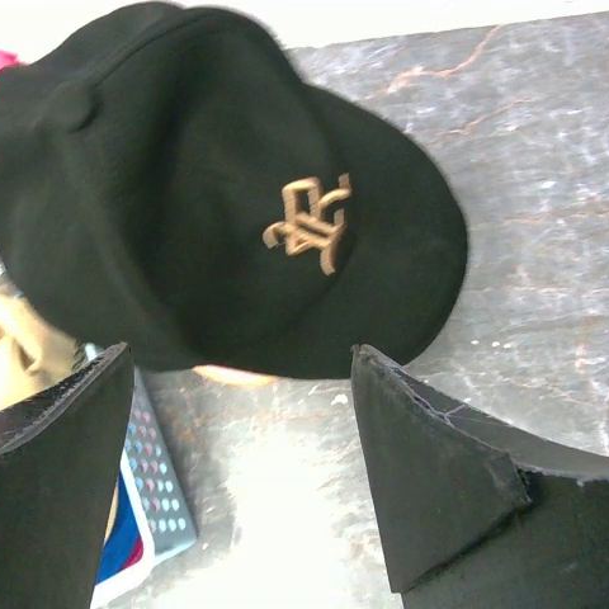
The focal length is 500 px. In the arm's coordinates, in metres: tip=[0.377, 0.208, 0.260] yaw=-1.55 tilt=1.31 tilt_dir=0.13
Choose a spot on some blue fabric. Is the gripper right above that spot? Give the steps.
Blue fabric: at (118, 546)
Spot straight below the gripper: (369, 452)
Error right in the image ~ -0.188 m
Error up in the image ~ -0.063 m
Image right, in the arm's axes = (cos(yaw), sin(yaw)) = (cos(-1.55), sin(-1.55)) = (0.021, -1.000)
Image up, in the arm's axes = (-sin(yaw), cos(yaw)) = (1.000, 0.021)
Move = error right * image right + error up * image up = -0.188 * (0.021, -1.000) + (-0.063) * (1.000, 0.021) = (-0.067, 0.187) m
Target = tip + move = (0.377, 0.208) + (-0.067, 0.187) = (0.310, 0.395) m
Distance to move = sqrt((-0.067)**2 + 0.187**2) = 0.199 m
Lined up (within 0.02 m)? 0.199 >= 0.02, so no
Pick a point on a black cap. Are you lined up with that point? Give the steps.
Black cap: at (192, 206)
Spot straight below the gripper: (369, 452)
Error right in the image ~ -0.024 m
Error up in the image ~ 0.068 m
Image right, in the arm's axes = (cos(yaw), sin(yaw)) = (cos(-1.55), sin(-1.55)) = (0.021, -1.000)
Image up, in the arm's axes = (-sin(yaw), cos(yaw)) = (1.000, 0.021)
Move = error right * image right + error up * image up = -0.024 * (0.021, -1.000) + 0.068 * (1.000, 0.021) = (0.067, 0.025) m
Target = tip + move = (0.377, 0.208) + (0.067, 0.025) = (0.444, 0.233) m
Distance to move = sqrt(0.067**2 + 0.025**2) = 0.072 m
Lined up (within 0.02 m)? 0.072 >= 0.02, so no
